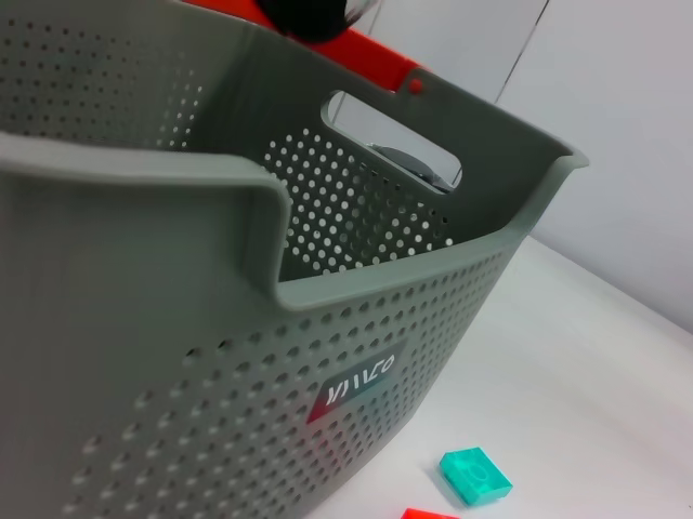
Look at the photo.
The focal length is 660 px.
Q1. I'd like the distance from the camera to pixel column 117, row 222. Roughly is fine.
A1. Maybe 0.11 m.

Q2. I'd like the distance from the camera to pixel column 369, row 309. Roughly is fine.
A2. Maybe 0.22 m.

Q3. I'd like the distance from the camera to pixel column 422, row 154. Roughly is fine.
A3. Maybe 0.86 m.

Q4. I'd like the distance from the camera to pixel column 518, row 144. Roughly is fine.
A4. Maybe 0.38 m.

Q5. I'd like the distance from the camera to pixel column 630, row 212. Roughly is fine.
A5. Maybe 0.86 m.

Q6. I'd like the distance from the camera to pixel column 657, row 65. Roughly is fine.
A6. Maybe 0.82 m.

